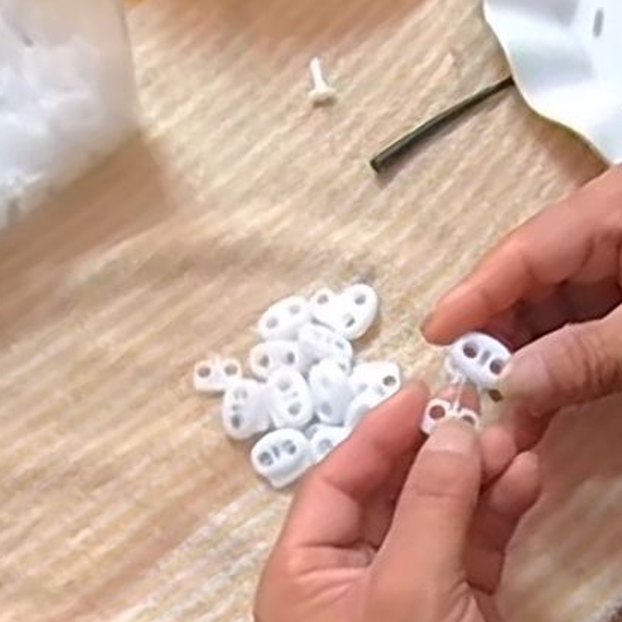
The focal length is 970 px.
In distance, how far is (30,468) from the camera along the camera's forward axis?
37.2 cm

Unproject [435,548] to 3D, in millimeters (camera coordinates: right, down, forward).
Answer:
(35, 67, 265)

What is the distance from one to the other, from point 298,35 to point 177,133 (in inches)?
2.75

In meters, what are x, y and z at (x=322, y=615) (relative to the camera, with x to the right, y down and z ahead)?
(0.003, 0.088, 0.278)

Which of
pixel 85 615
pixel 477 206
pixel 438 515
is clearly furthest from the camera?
pixel 477 206

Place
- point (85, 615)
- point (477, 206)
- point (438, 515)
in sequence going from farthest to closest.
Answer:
point (477, 206) → point (85, 615) → point (438, 515)

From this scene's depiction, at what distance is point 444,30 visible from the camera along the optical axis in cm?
43.0

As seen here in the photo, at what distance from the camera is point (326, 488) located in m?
0.303

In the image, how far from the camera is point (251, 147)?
0.419 metres

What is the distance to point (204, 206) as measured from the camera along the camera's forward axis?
0.409 meters

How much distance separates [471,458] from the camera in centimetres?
28.9

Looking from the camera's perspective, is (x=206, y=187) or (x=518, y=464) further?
(x=206, y=187)

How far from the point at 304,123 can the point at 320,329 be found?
3.81 inches

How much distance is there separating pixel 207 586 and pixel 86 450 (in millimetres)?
69

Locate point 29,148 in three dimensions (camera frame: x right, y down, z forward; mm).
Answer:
(-103, -59, 380)

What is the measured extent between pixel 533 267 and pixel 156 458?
0.158 meters

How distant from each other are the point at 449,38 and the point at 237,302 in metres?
0.150

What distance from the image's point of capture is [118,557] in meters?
0.357

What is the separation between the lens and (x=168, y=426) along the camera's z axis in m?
0.374

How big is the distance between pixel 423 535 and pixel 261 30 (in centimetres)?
25.8

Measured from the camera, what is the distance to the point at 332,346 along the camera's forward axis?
373mm

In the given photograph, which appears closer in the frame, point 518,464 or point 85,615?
point 518,464
